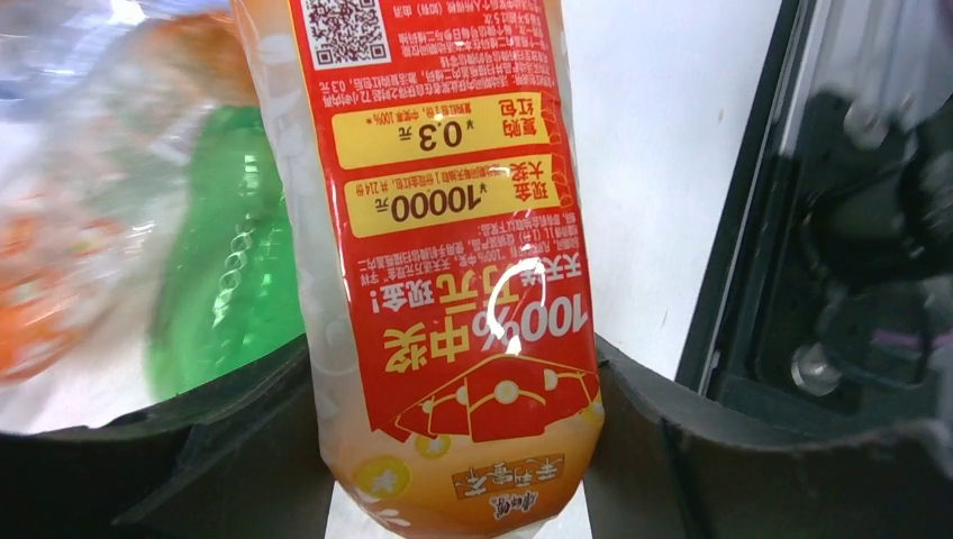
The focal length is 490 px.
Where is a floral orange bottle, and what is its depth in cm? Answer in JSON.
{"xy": [415, 89], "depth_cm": 8.4}
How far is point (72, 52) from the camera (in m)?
0.198
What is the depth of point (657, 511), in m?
0.071
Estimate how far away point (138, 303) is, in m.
0.194
